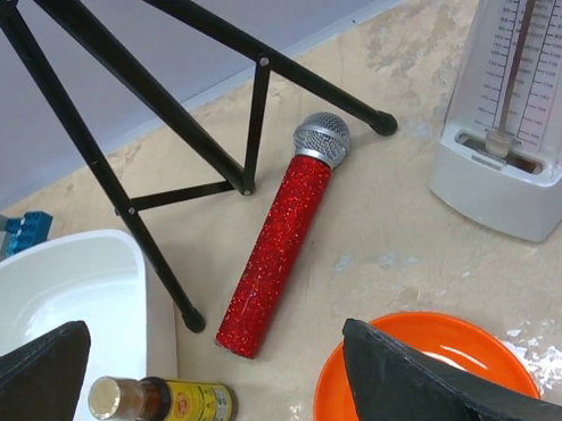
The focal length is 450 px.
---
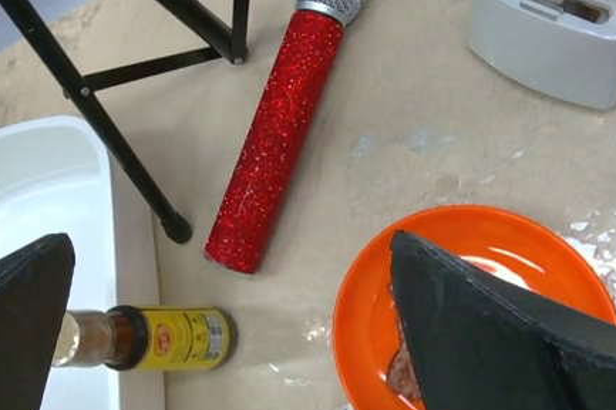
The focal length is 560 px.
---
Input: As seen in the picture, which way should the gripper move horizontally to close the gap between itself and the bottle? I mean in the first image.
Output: left
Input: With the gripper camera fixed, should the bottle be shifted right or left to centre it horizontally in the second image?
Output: right
